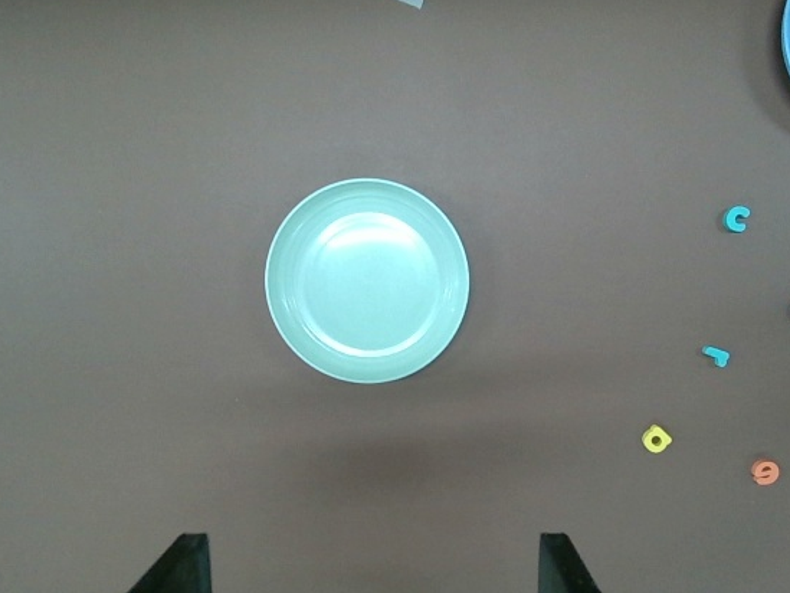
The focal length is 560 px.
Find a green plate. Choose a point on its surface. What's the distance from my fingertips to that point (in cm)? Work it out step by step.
Where the fingertips would meet: at (376, 545), depth ≈ 16.4 cm
Green plate: at (367, 264), depth ≈ 55.3 cm
Forward = object depth − fingertip depth = 55.3 − 16.4 = 38.9 cm
Right of the fingertips ≈ -3.3 cm
Down from the fingertips ≈ -13.2 cm
Straight-line distance = √(forward² + right² + down²) = √(38.9² + (-3.3)² + (-13.2)²) = 41.2 cm
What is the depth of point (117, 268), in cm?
56.1
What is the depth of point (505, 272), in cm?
56.2
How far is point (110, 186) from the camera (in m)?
0.55
